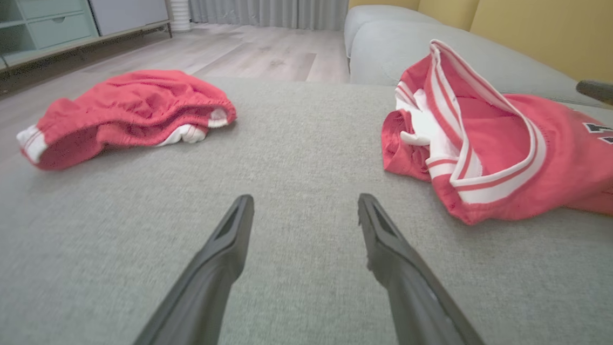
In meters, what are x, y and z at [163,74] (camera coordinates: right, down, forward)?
(-0.168, -0.116, 0.308)

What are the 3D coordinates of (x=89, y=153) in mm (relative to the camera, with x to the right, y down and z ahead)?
(-201, -18, 238)

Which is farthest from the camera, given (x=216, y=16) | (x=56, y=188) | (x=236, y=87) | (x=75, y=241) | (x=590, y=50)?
(x=216, y=16)

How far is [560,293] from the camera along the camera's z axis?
152 mm

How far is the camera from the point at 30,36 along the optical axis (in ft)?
4.433

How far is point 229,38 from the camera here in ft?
8.932

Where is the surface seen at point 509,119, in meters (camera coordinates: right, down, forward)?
(0.170, -0.045, 0.219)

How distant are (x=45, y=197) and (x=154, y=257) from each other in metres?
0.129

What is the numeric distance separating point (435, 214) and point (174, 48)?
2591 millimetres

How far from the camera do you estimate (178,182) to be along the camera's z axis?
8.52 inches

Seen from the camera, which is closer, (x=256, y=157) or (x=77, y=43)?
(x=256, y=157)

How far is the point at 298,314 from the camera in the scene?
5.62 inches

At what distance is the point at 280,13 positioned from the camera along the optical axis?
3.365 meters

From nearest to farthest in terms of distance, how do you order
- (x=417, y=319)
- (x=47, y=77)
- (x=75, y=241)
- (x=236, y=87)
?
(x=417, y=319) → (x=75, y=241) → (x=236, y=87) → (x=47, y=77)

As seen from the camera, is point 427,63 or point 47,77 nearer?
point 427,63

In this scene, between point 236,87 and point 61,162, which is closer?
point 61,162

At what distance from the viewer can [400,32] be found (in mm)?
1023

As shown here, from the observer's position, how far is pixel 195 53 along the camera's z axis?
2.130 m

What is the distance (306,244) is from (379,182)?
0.086 m

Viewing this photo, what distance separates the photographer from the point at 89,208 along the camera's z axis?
0.195m

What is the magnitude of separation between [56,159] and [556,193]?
1.321ft

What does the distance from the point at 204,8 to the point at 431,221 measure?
13.582ft

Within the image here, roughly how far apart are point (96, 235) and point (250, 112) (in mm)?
202
